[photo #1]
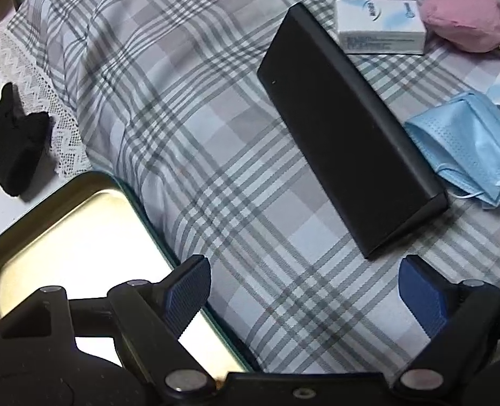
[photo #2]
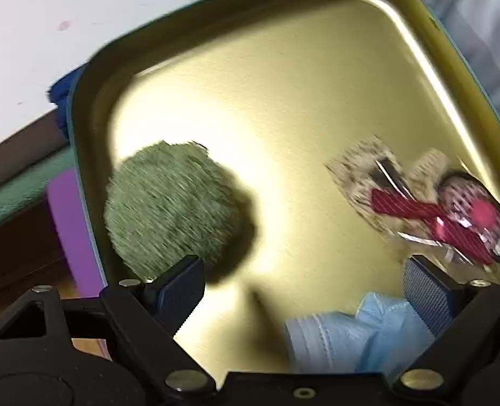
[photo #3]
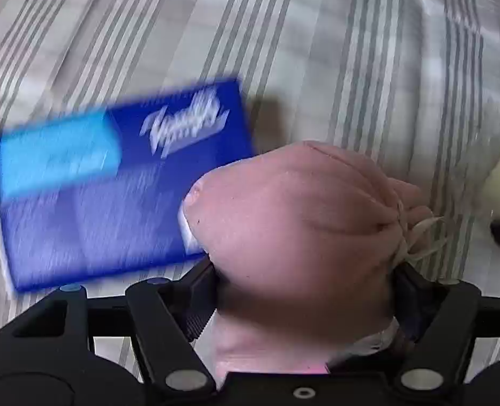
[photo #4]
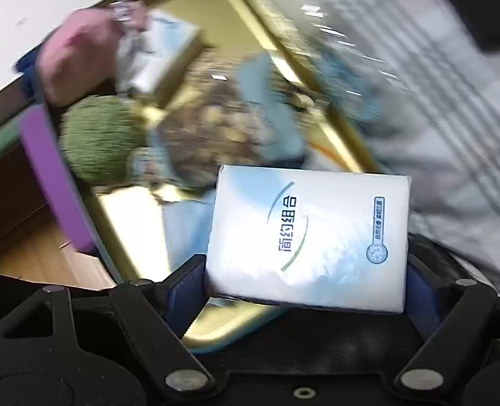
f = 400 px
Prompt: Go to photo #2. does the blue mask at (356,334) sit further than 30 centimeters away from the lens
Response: No.

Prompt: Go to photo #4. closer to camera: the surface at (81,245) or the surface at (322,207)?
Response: surface at (322,207)

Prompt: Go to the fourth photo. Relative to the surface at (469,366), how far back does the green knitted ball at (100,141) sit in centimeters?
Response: 20.2

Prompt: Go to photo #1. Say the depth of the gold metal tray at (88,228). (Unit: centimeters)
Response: 35.2

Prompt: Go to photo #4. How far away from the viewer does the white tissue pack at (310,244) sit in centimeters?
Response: 13.0

